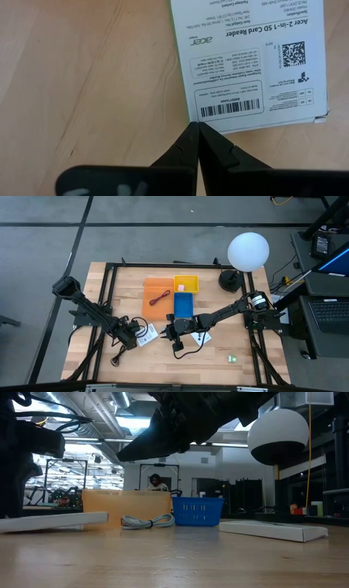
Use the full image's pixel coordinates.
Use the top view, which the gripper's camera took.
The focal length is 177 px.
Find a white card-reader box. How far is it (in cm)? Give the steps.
Position in the image: (250, 60)
Endpoints: (180, 68), (325, 60)
Apparent size = √((325 - 180)² + (68 - 60)²) = 145 px
Actual size ≈ 8.5 cm
Depth = focal length × actual size / apparent size = 177 × 8.5 / 145 = 10.4 cm
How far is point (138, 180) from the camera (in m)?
0.035
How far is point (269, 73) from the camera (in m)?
0.105
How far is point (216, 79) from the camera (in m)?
0.106
